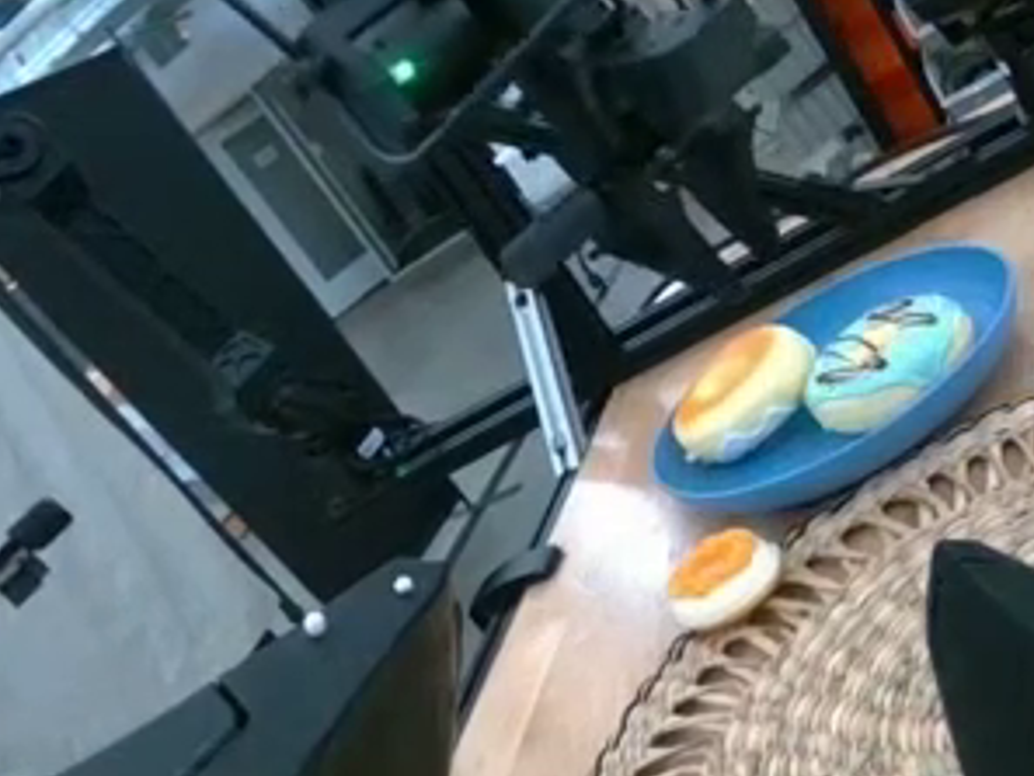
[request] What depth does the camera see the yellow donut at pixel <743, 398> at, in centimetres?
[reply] approximately 54 cm
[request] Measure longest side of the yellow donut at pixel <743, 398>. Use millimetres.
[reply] approximately 79 mm
